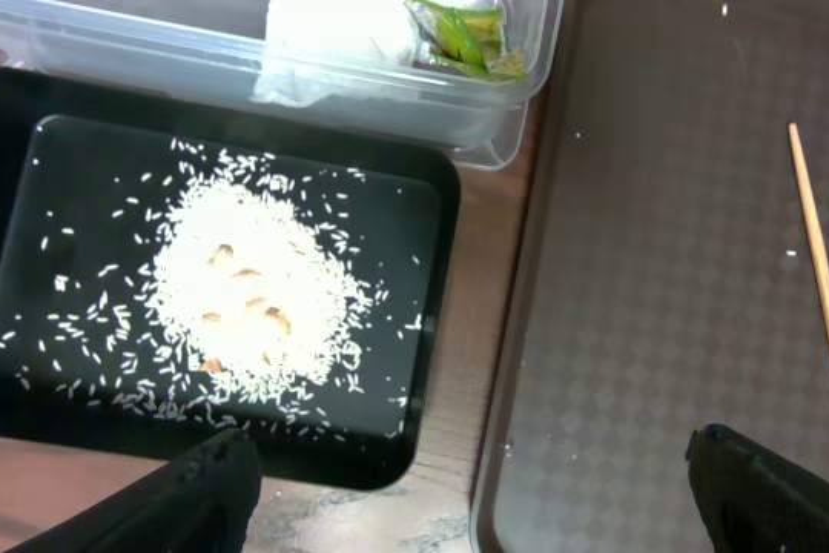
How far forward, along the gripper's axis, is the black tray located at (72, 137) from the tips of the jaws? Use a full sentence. To be level with the black tray located at (72, 137), the gripper must still advance 23.6 cm.
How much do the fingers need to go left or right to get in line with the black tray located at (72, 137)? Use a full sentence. Lining my fingers up with the black tray located at (72, 137) takes a sideways move of 24.2 cm left.
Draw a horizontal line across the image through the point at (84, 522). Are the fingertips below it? No.
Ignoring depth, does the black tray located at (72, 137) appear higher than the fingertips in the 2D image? Yes.
